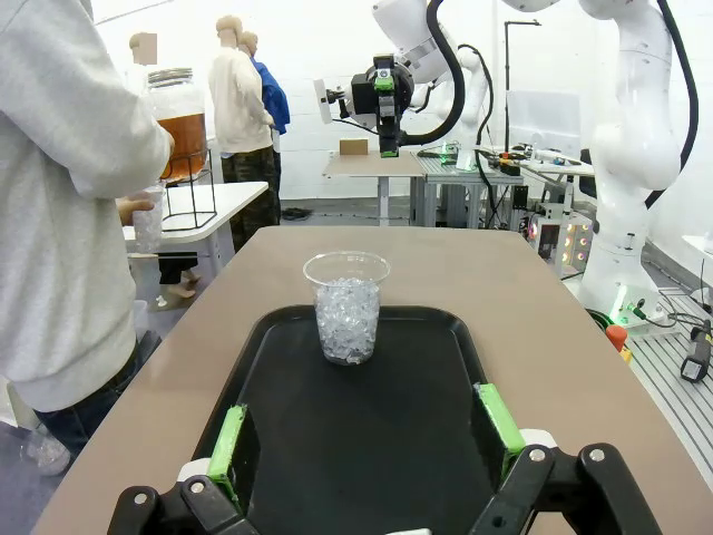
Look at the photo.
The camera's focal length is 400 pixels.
The spot at (250, 254) has a depth from the camera of 29.3 inches.
For the spot at (406, 183) versus the spot at (553, 475), closer to the camera is the spot at (553, 475).
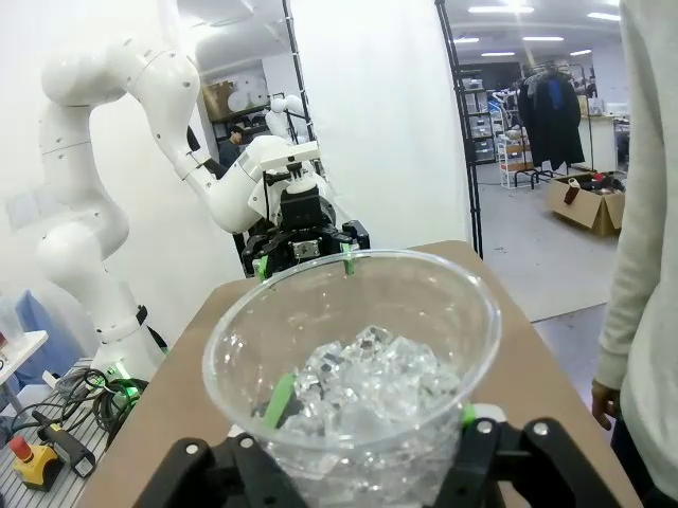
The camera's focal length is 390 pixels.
The spot at (285, 469) has a depth from the camera of 3.6 inches.
For the spot at (180, 291) versus the spot at (655, 243), closer to the camera is the spot at (655, 243).
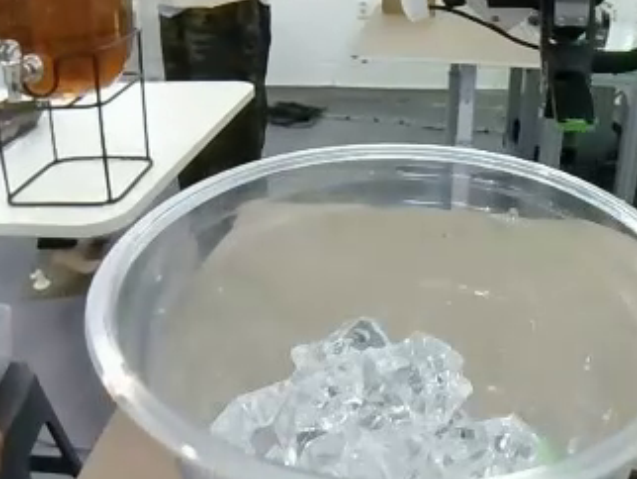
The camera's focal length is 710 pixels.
The small tap at (10, 70) has a depth from the camera of 26.8 inches.
For the spot at (584, 84) versus the spot at (179, 149), closer to the camera is the spot at (584, 84).
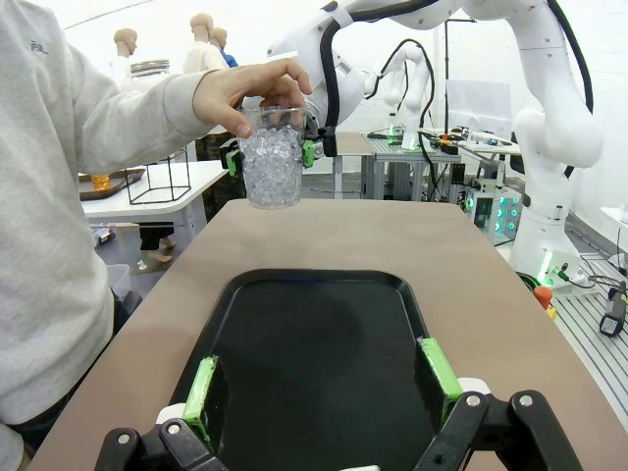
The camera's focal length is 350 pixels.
The spot at (459, 279) has a depth from the camera of 21.2 inches.
For the spot at (141, 261) versus the spot at (480, 253), closer to the camera is the spot at (480, 253).
